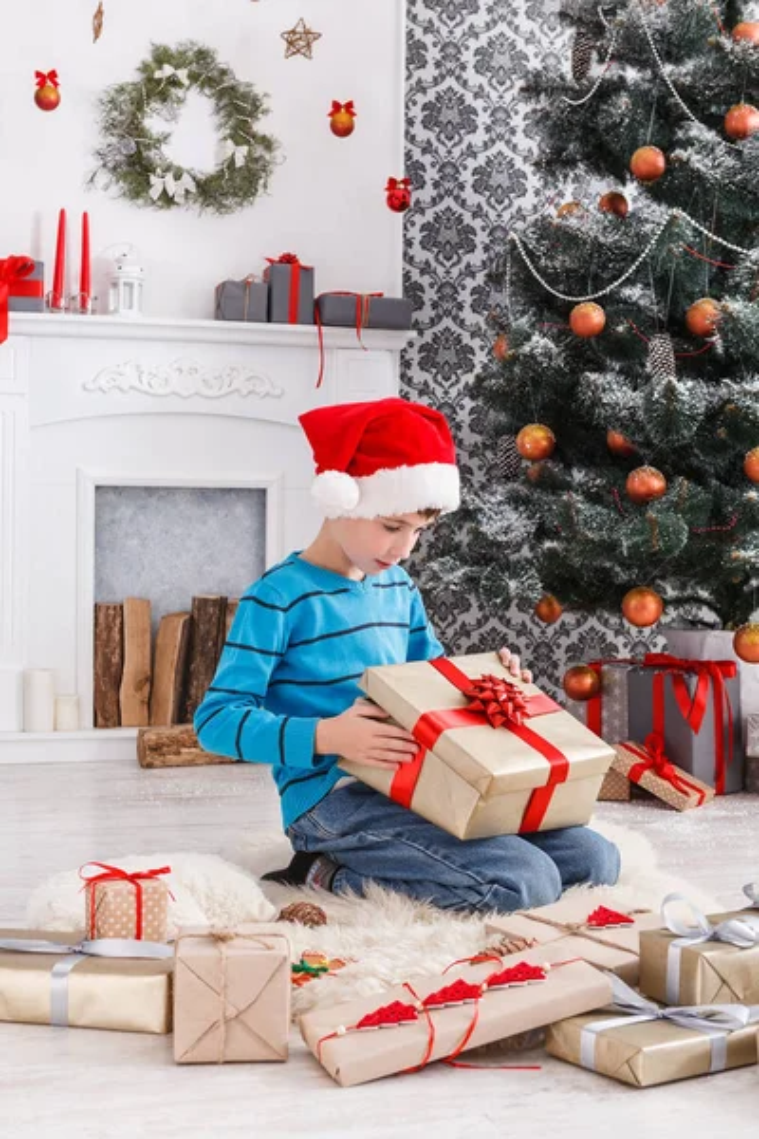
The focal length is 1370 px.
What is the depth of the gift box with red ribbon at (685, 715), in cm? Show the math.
Edges: (719, 660), (719, 795)
Physical span ≈ 35.0 cm
Apparent span = 795 − 660 = 135 px
Depth = focal length × physical span ÷ apparent span = 1370 × 35.0 ÷ 135 = 355.2 cm
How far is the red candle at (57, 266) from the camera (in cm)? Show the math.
Edges: (62, 208), (57, 311)
Physical span ≈ 30.4 cm
Apparent span = √((62 − 57)² + (311 − 208)²) = 103 px
Depth = focal length × physical span ÷ apparent span = 1370 × 30.4 ÷ 103 = 404.3 cm
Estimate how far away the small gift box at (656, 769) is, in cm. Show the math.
Edges: (621, 742), (695, 808)
Physical span ≈ 24.4 cm
Apparent span = √((695 − 621)² + (808 − 742)²) = 99 px
Depth = focal length × physical span ÷ apparent span = 1370 × 24.4 ÷ 99 = 337.7 cm
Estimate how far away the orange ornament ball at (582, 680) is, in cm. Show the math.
Edges: (562, 682), (601, 682)
Physical span ≈ 10.6 cm
Apparent span = 601 − 562 = 39 px
Depth = focal length × physical span ÷ apparent span = 1370 × 10.6 ÷ 39 = 372.4 cm
